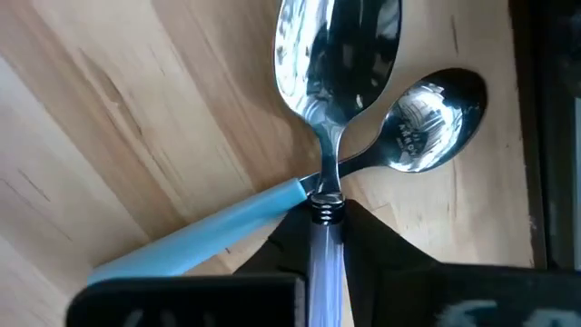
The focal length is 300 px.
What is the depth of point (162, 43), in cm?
7.9
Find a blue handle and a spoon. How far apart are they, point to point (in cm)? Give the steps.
Blue handle: at (170, 255), depth ≈ 9.3 cm
Spoon: at (434, 116), depth ≈ 8.9 cm
Offset across the image ≈ 9.2 cm
Depth offset = 9.3 − 8.9 = 0.4 cm
Total distance = √(offset across the image² + depth offset²) = √(9.2² + 0.4²) = 9.2 cm
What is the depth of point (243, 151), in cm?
9.3
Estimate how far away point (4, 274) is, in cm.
10.1
